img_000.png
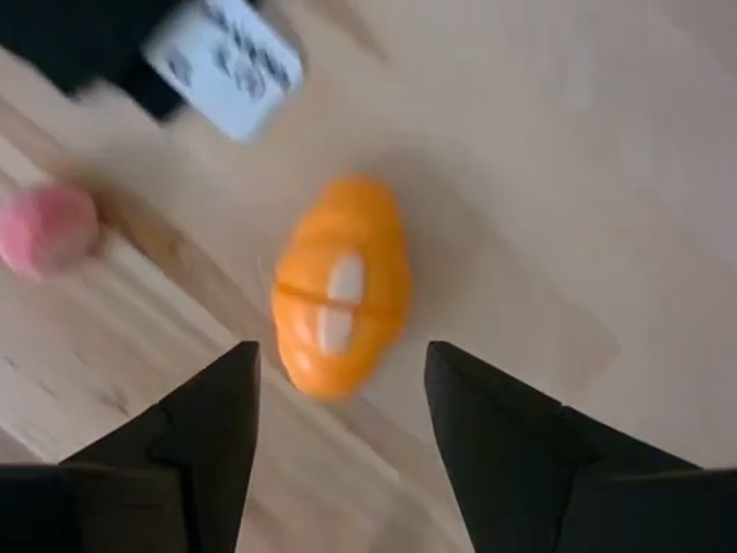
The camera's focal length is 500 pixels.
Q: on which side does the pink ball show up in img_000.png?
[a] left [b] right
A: a
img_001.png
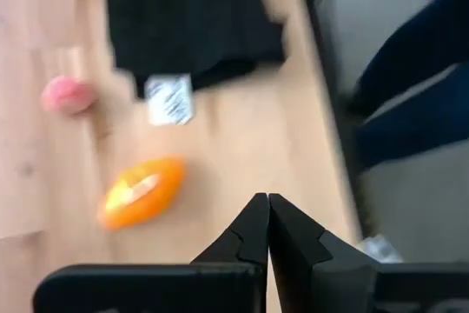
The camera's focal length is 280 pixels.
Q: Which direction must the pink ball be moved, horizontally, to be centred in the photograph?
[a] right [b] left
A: a
